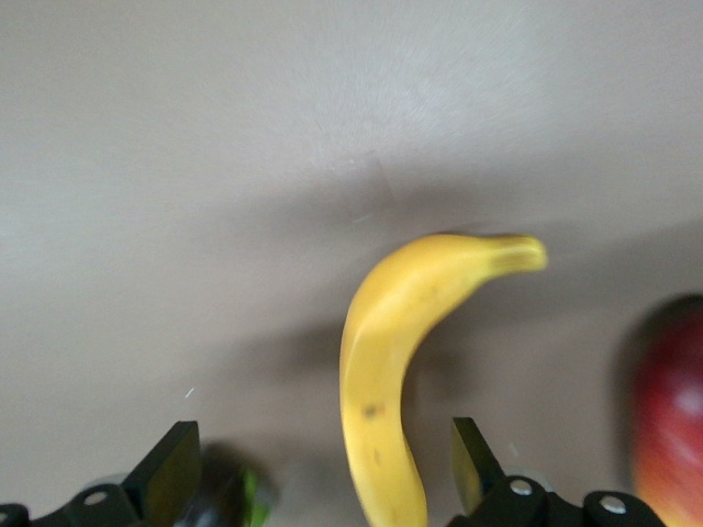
farther object (the surface at (180, 79) | the surface at (322, 350)):
the surface at (322, 350)
farther object (the surface at (185, 471) | the surface at (515, 214)):
the surface at (515, 214)
farther object (the surface at (47, 155) | the surface at (654, 45)):
the surface at (47, 155)
the surface at (508, 23) depth from viewpoint:
18.5 centimetres
true distance the surface at (180, 79) to the surface at (515, 214):
17.6 centimetres
